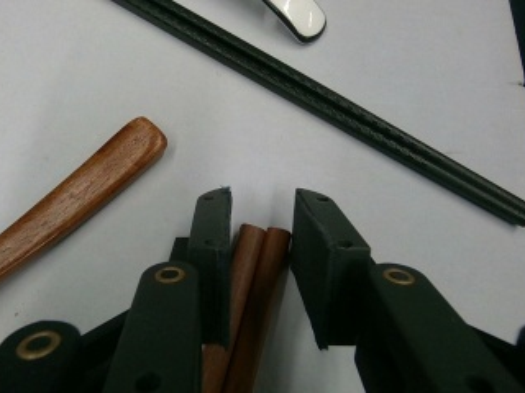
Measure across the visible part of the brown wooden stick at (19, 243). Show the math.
True span ≈ 1.2 cm
Edges: (8, 229), (32, 258)
Span in the image = √((32 - 8)² + (258 - 229)²) = 38 px
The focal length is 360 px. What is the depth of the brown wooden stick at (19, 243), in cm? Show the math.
Depth = focal length · true span / span in the image = 360 · 1.2 / 38 = 11.4 cm
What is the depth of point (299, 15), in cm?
13.7
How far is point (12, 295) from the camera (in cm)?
10.8
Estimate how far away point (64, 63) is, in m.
0.14
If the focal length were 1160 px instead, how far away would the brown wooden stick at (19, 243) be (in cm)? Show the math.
Depth = focal length · true span / span in the image = 1160 · 1.2 / 38 = 36.6 cm
